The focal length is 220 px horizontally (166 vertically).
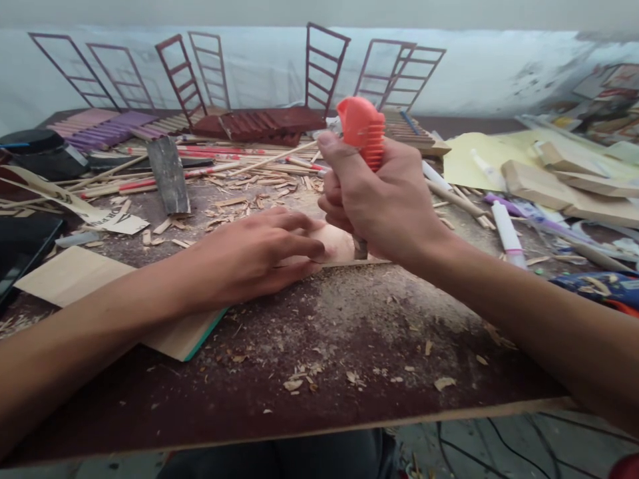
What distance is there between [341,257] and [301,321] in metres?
0.084

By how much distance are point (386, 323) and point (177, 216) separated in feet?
0.823

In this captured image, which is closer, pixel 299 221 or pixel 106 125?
pixel 299 221

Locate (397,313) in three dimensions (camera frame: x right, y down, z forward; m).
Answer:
(0.069, 0.088, 0.204)

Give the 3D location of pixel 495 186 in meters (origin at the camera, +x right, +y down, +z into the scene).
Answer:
(0.245, -0.099, 0.333)

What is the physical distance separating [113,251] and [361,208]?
9.56 inches

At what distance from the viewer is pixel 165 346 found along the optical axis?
0.143m

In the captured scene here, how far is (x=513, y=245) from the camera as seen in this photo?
26.7cm

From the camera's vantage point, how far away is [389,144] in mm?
145

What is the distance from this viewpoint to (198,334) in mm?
152

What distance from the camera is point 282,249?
0.461ft

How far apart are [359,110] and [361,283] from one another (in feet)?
0.593

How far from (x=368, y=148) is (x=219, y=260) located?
132 millimetres

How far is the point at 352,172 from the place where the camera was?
133mm

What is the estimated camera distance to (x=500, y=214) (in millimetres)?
296

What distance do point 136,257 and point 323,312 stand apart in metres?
0.195

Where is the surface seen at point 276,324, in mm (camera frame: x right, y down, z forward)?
(-36, 94, 179)

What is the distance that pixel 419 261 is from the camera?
0.142 m

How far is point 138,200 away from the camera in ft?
0.781
